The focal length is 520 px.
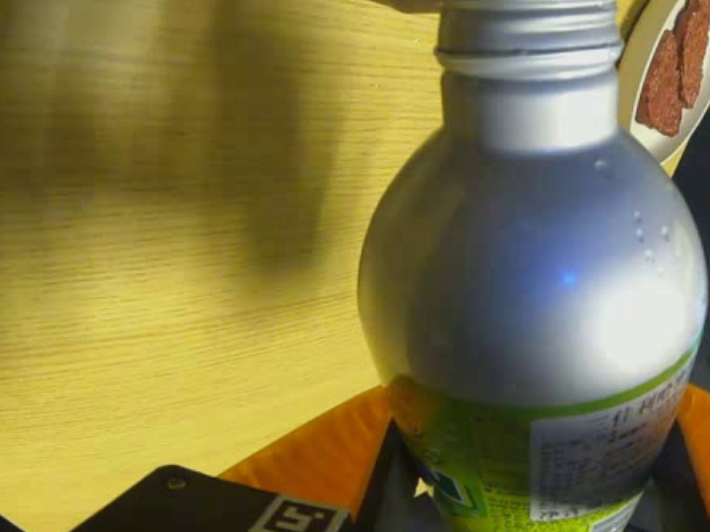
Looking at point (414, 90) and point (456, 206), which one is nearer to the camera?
point (456, 206)

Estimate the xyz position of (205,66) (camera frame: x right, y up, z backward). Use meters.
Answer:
(-0.067, 0.087, -0.197)

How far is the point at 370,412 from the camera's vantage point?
0.453 ft

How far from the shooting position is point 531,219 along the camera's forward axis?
0.069 metres

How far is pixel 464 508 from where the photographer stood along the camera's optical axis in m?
0.117

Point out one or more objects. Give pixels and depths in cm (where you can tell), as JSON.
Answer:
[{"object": "bottle", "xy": [530, 250], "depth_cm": 6.9}, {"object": "counter", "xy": [50, 218]}]

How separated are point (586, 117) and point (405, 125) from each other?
0.209 m

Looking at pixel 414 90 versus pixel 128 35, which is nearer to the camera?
pixel 128 35

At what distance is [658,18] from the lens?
296 mm

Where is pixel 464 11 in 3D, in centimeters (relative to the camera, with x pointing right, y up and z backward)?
(1.4, 4.2, -6.6)

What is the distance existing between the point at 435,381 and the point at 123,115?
17.6cm

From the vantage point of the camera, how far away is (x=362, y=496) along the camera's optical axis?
10.1 cm

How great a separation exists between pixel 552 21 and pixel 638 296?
48mm

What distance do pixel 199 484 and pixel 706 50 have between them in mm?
543

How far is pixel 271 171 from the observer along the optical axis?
9.58 inches

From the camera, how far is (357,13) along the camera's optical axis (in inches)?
8.45

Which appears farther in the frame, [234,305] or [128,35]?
[234,305]

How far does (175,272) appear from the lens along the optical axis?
24.6 cm
